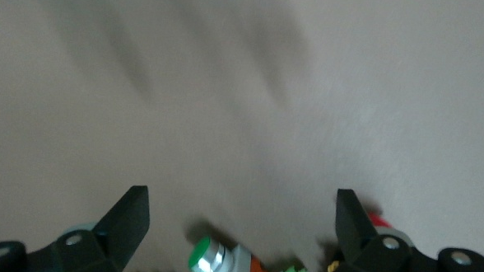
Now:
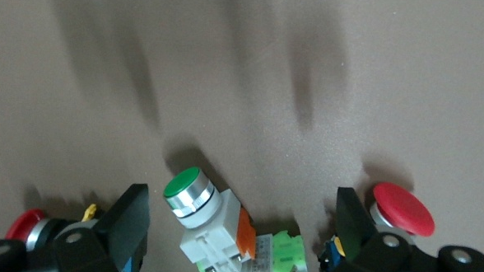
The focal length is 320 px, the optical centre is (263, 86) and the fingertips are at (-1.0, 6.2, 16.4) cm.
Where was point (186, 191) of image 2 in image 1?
[203, 258]
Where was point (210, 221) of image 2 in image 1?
out of view
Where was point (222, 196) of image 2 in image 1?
[233, 253]
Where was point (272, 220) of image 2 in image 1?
[279, 261]
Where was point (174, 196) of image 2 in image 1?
[195, 264]
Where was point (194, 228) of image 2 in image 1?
out of view
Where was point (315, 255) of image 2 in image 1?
out of view
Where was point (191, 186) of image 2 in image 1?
[206, 253]
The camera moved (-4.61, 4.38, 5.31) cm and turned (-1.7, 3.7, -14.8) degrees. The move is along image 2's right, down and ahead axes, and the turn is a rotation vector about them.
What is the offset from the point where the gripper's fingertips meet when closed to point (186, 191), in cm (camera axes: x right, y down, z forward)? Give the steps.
Match in image 1: (203, 258)
Lens distortion: small
With the camera's turn undone = (203, 258) rotated by (1.7, -3.7, 14.8) degrees = (141, 225)
Disparity in x = 141 - 186 = -45 px
Pixels from centre = 141 - 263 = -122 px
Depth = (focal length × move right - pixels from centre × move ahead) / disparity = (320 × (-4.61) - (-122) × 5.31) / (-45) = (-1475.2 - (-647.82)) / (-45) = -827.38 / (-45) = 18.4 cm
Right of the camera = (x - centre x) × depth / focal length = (186 - 263) × 18.4 / 320 = -4.4 cm
Down from the camera = (y - centre y) × depth / focal length = (191 - 86) × 18.4 / 320 = 6.0 cm
Offset = (right, down, depth) - fingertips = (-4.4, 6.0, 18.4) - (-1.0, 6.2, 16.4) = (-3.4, -0.2, 2.0) cm
Between the fingers? no
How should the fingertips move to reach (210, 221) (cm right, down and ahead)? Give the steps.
Match in image 1: out of view, so can't triangulate
Depth by eye ≈ 18.3 cm
Right of the camera = (x - centre x) × depth / focal length = (210 - 263) × 18.3 / 320 = -3.0 cm
Down from the camera = (y - centre y) × depth / focal length = (221 - 86) × 18.3 / 320 = 7.7 cm
Offset = (right, down, depth) - fingertips = (-3.0, 7.7, 18.3) - (-1.0, 6.2, 16.4) = (-2.0, 1.5, 1.9) cm
Between the fingers? no
